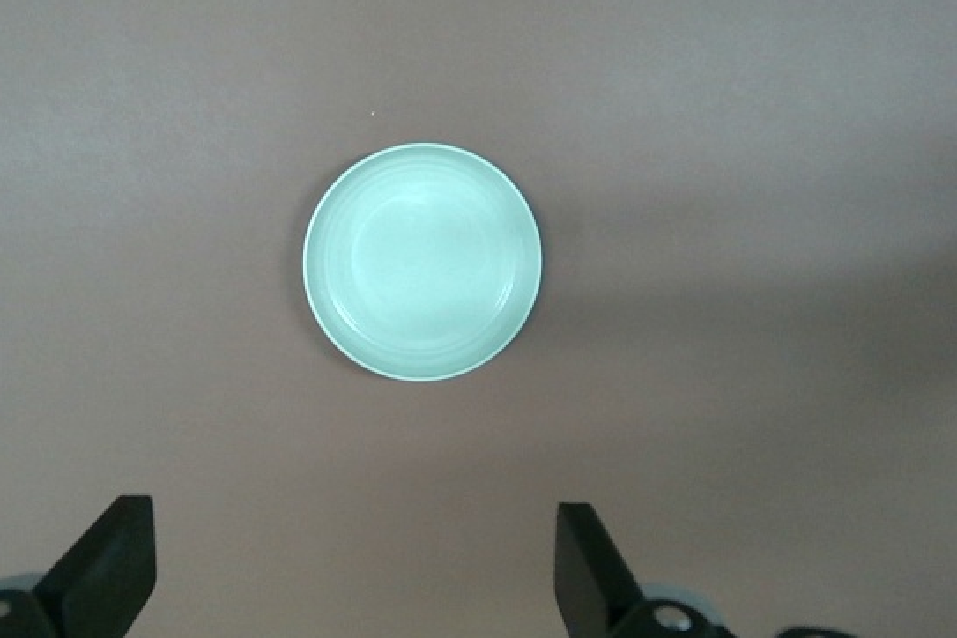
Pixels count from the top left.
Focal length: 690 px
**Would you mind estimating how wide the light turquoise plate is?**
Approximately 0.180 meters.

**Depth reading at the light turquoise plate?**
Approximately 0.535 meters.

